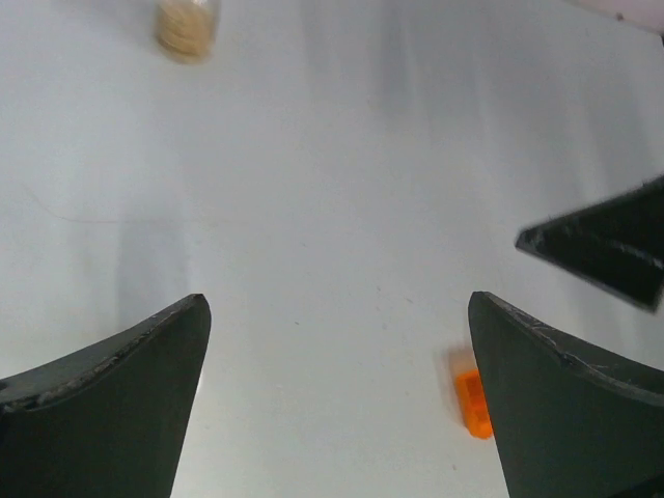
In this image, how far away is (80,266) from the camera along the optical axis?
12.99 inches

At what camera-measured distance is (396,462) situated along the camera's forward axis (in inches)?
14.94

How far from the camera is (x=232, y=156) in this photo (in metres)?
0.398

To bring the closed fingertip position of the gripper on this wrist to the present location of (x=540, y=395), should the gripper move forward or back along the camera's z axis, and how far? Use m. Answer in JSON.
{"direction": "back", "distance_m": 0.054}

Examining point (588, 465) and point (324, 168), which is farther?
point (324, 168)

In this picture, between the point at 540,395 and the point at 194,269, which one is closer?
the point at 540,395

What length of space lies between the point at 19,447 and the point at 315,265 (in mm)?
337

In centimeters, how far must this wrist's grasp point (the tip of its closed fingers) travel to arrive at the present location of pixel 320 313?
24.3

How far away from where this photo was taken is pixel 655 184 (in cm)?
21.6

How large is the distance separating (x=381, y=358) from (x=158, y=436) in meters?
0.307

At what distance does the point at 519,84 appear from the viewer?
1.885 feet

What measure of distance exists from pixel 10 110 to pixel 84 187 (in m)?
0.078

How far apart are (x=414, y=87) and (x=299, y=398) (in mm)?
355

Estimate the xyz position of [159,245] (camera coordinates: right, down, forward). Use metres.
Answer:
(-0.136, -0.003, 0.355)

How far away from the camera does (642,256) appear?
0.225m

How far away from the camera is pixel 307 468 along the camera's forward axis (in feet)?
1.153

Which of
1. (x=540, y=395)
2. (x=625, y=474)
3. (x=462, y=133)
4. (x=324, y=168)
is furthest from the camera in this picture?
(x=462, y=133)

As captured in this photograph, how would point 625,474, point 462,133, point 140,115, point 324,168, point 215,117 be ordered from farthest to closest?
point 462,133
point 324,168
point 215,117
point 140,115
point 625,474

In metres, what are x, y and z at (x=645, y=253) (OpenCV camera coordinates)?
(0.162, 0.002, 0.224)

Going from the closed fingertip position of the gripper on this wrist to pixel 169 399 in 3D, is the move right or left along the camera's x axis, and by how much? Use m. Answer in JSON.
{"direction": "left", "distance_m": 0.044}

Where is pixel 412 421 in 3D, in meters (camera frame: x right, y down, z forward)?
(0.072, 0.154, 0.395)

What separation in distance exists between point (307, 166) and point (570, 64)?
46.1 centimetres

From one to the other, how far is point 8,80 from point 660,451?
439mm

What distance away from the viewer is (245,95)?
41.9 cm

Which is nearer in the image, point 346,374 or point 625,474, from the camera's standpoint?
point 625,474

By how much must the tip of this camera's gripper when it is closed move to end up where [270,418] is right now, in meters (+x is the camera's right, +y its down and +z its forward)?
(-0.051, 0.114, 0.202)

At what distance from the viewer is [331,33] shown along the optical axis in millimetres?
478
